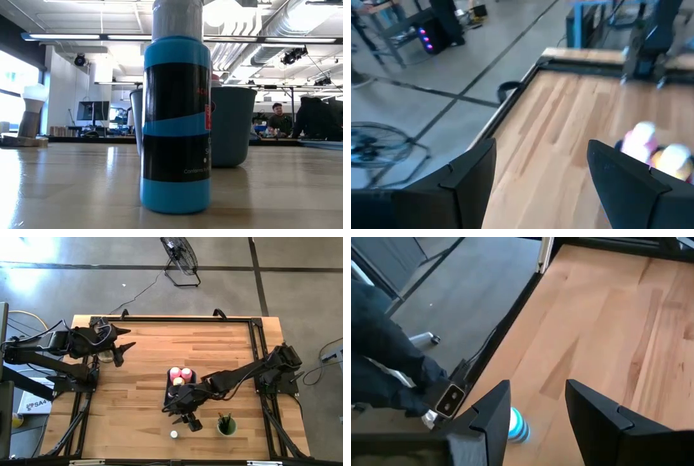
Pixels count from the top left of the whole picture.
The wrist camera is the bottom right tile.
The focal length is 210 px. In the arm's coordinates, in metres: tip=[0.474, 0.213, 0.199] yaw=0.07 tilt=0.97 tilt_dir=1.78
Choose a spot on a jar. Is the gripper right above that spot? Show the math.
Jar: pixel (517, 426)
Where the gripper would land: (559, 449)
Gap right in the picture: about -0.040 m
Gap up in the picture: about 0.012 m
Picture right, in the arm's axes = (cos(yaw), sin(yaw)) = (cos(0.07), sin(0.07)) = (0.998, 0.070)
Picture up, in the arm's axes = (-sin(yaw), cos(yaw)) = (-0.070, 0.998)
Move = gap right * picture right + gap up * picture up = -0.040 * (0.998, 0.070) + 0.012 * (-0.070, 0.998) = (-0.041, 0.009) m
New position = tip + move = (0.474, 0.213) + (-0.041, 0.009) = (0.433, 0.222) m
Distance to move = sqrt((-0.041)^2 + 0.009^2) = 0.042 m
Lined up (within 0.02 m)? 0.042 >= 0.02, so no
